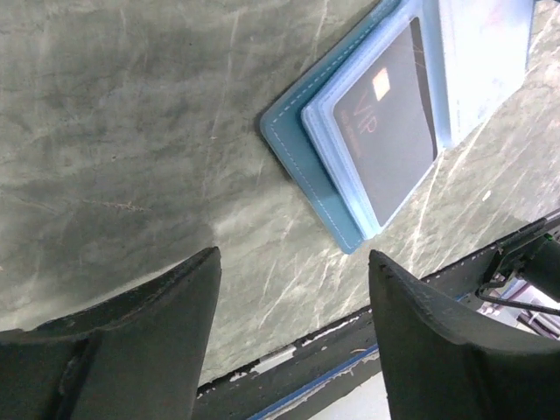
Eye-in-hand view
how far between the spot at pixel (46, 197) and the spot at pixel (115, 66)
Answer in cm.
My estimate is 4.3 cm.
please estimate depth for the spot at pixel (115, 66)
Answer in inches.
Looks like 4.1 in.
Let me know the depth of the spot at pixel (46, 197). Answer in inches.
Estimated at 4.5 in.
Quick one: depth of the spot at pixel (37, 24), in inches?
Around 3.6 in.
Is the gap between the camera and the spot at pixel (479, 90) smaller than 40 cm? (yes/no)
yes
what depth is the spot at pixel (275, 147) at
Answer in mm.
Looks like 135 mm.
